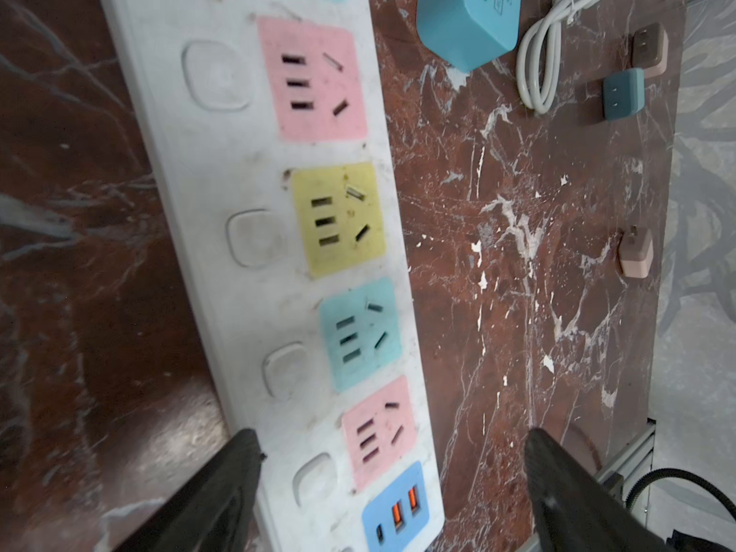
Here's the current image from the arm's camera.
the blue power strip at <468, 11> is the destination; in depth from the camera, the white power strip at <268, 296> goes farther
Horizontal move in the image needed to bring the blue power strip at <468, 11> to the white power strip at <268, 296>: left.
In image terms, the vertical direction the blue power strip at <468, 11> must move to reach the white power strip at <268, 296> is down.
